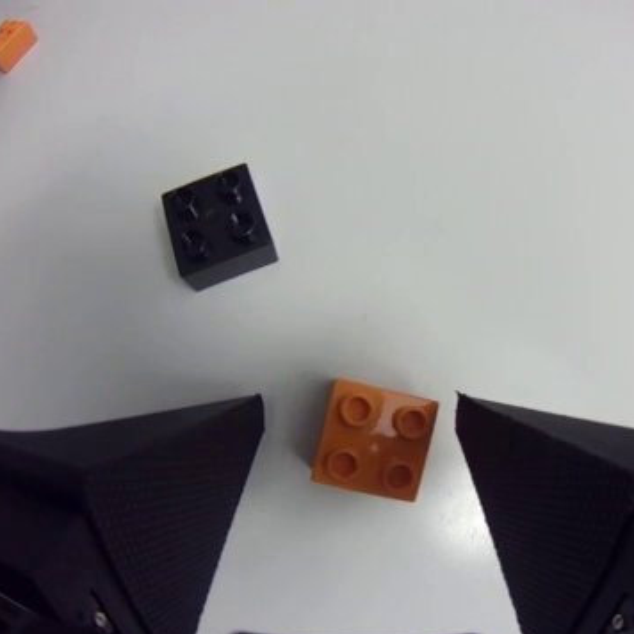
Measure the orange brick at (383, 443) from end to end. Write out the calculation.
Real span ≈ 3.1 cm
Edges: (322, 428), (426, 454)
Apparent span = sqrt((426 - 322)^2 + (454 - 428)^2) = 107 px
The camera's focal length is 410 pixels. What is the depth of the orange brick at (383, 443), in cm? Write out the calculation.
Depth = focal length * real span / apparent span = 410 * 3.1 / 107 = 11.9 cm
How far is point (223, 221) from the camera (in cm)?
12.1
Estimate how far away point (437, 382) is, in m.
0.14
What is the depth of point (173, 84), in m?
0.15
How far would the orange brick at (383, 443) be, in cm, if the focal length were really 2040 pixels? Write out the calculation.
Depth = focal length * real span / apparent span = 2040 * 3.1 / 107 = 59.1 cm
